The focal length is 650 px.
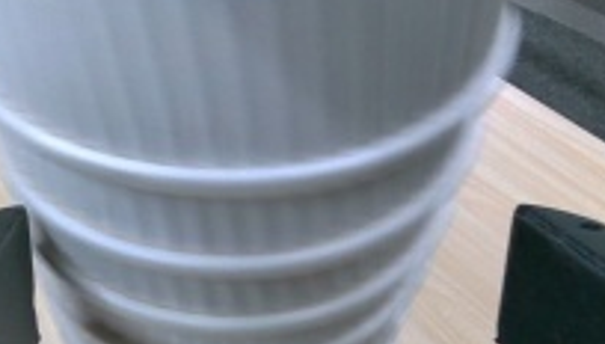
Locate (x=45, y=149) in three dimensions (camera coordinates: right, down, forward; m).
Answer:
(-0.034, -0.003, 0.081)

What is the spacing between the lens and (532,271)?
0.311 feet

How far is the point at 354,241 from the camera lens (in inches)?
3.57

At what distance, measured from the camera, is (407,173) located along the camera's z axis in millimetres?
89

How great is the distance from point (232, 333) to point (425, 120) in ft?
0.138

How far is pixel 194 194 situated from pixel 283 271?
18mm

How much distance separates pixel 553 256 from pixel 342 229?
0.028 meters

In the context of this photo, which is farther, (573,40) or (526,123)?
(573,40)

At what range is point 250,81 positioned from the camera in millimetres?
72

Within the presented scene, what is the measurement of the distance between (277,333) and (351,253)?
19 mm

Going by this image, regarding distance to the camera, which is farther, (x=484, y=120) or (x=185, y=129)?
(x=484, y=120)

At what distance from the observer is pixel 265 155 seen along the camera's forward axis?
0.255 ft

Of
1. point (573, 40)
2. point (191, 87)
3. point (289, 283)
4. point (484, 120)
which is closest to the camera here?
point (191, 87)

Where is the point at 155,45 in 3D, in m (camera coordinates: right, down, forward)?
(-0.016, -0.014, 0.069)

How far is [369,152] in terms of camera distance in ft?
0.271

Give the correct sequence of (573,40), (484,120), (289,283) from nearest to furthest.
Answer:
(289,283) < (484,120) < (573,40)

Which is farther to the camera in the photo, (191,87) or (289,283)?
(289,283)

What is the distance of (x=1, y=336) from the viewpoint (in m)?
0.077

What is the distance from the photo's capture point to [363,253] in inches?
3.67

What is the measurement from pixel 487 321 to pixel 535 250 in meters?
0.278

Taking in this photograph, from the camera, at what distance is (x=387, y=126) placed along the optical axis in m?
0.082

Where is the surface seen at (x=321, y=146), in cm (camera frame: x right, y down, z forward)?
(0.2, -0.3, 7.9)

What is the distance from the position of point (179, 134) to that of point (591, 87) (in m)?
1.584
